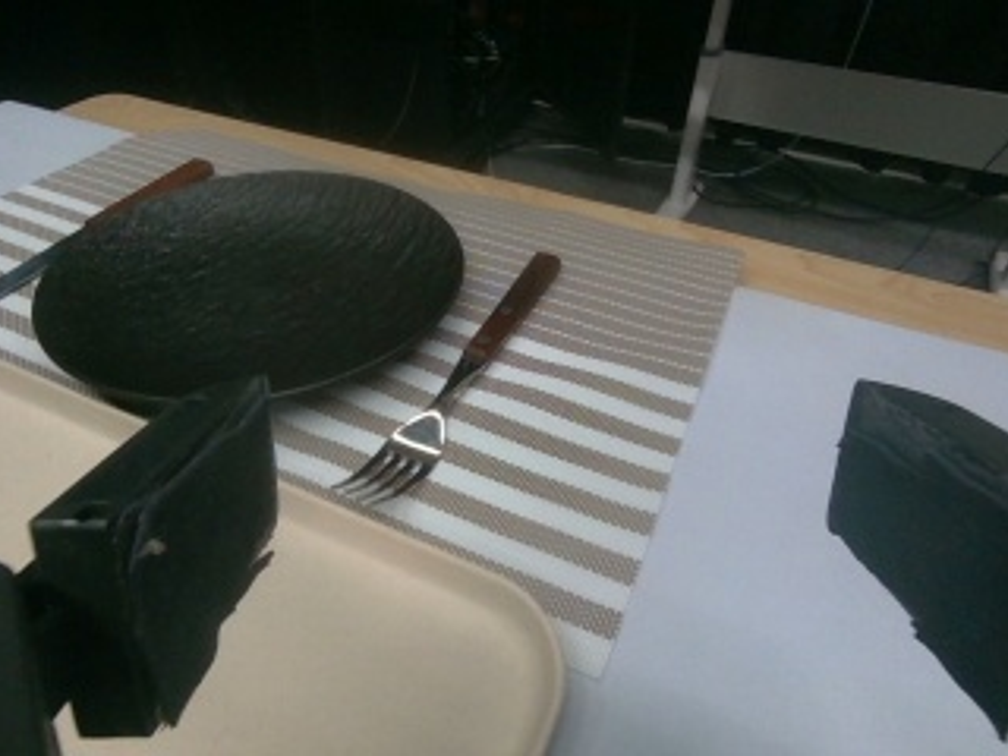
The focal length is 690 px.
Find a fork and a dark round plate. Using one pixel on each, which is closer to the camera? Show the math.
Fork: pixel (398, 464), depth ≈ 27.7 cm
Dark round plate: pixel (278, 275), depth ≈ 36.3 cm
Compare the depths: 27.7 < 36.3
Closer: fork
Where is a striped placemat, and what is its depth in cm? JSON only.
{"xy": [537, 499], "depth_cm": 26.7}
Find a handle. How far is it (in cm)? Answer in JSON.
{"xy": [533, 281], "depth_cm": 36.3}
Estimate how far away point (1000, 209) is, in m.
1.75
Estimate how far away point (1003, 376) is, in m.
0.33
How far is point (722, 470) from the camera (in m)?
0.28
